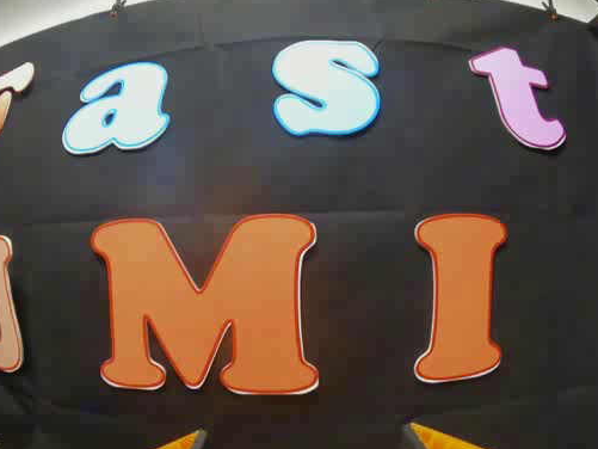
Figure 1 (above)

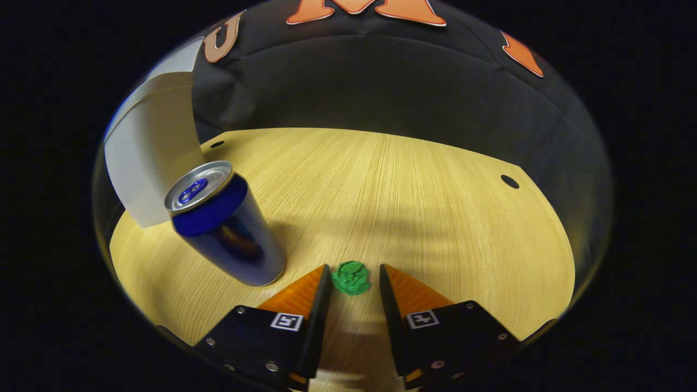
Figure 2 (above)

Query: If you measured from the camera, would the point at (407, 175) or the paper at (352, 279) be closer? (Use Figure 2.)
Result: The paper at (352, 279).
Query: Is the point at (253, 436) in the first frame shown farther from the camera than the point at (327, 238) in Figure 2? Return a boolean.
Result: True
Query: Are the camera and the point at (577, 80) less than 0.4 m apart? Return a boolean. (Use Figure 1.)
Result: False
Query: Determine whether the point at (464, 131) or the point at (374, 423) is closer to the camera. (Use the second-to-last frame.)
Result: The point at (374, 423).
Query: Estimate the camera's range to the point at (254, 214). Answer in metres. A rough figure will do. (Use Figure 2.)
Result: ~0.10 m.
